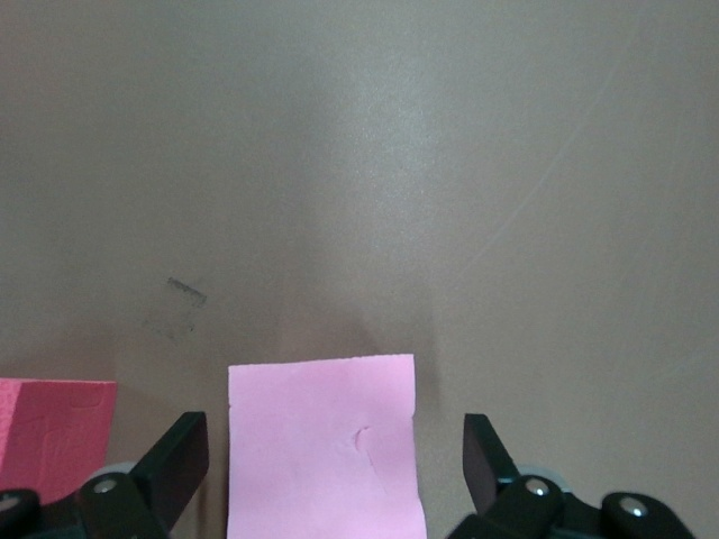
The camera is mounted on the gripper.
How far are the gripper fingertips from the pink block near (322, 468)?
approximately 14 millimeters

